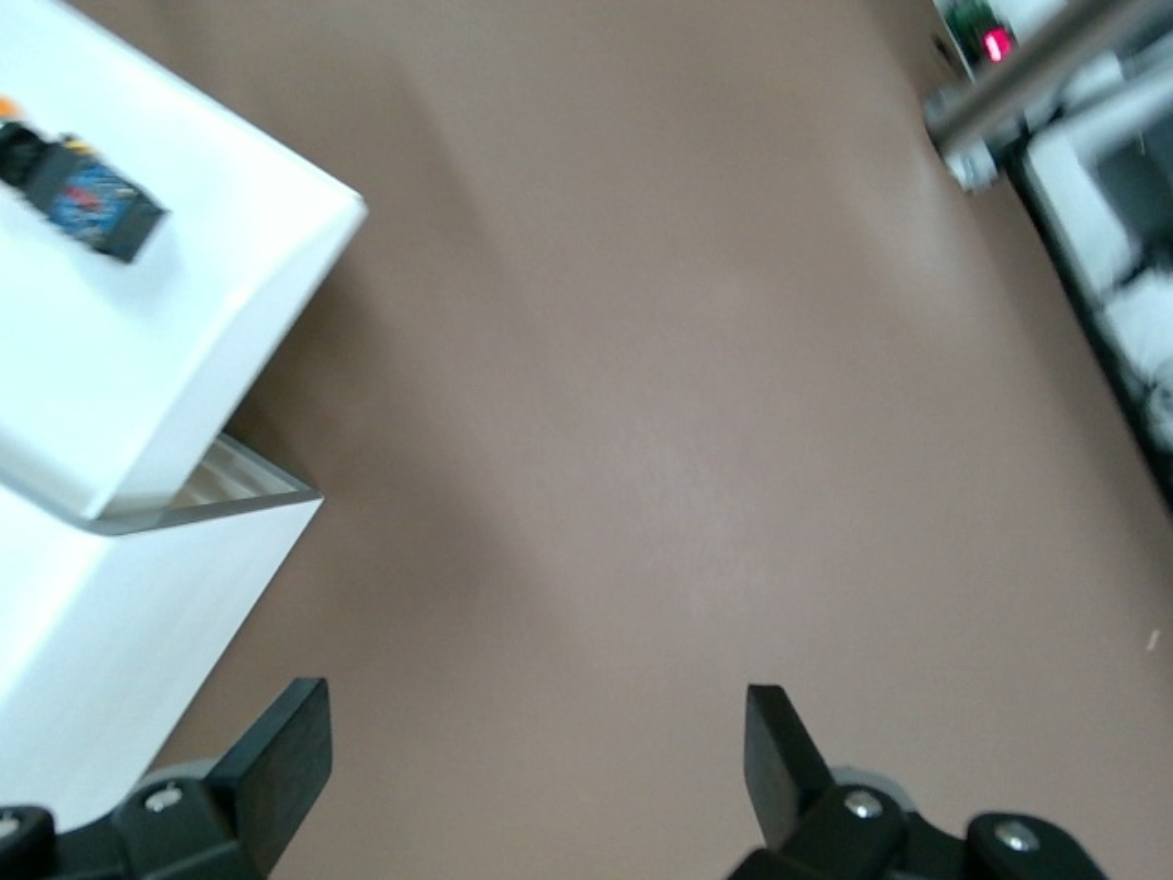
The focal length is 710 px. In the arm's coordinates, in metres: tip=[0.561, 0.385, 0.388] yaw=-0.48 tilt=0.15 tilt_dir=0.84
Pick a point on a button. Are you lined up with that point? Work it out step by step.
Button: at (74, 186)
Where the gripper would land: (554, 536)
Gap right in the picture ≈ -0.207 m
Gap up in the picture ≈ 0.181 m
Picture right, in the arm's axes = (cos(yaw), sin(yaw)) = (cos(-0.48), sin(-0.48)) = (0.887, -0.462)
Picture up, in the arm's axes = (-sin(yaw), cos(yaw)) = (0.462, 0.887)
Move = gap right × picture right + gap up × picture up = -0.207 × (0.887, -0.462) + 0.181 × (0.462, 0.887) = (-0.100, 0.256) m
Goal = tip + move = (0.561, 0.385) + (-0.100, 0.256) = (0.461, 0.641) m
Distance to move = √((-0.100)² + 0.256²) = 0.275 m
Lined up (within 0.02 m)? 0.275 ≥ 0.02, so no
